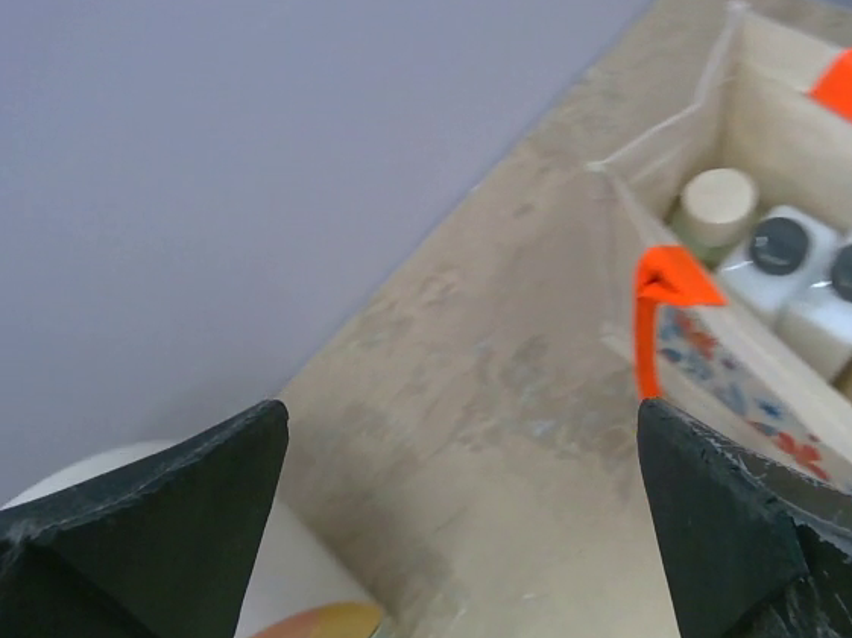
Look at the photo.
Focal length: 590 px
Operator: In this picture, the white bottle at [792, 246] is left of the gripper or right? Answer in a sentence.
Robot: In this image, the white bottle at [792, 246] sits on the gripper's right.
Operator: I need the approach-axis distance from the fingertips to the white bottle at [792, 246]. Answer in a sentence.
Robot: To be level with the white bottle at [792, 246], the gripper must still advance 7.6 inches.
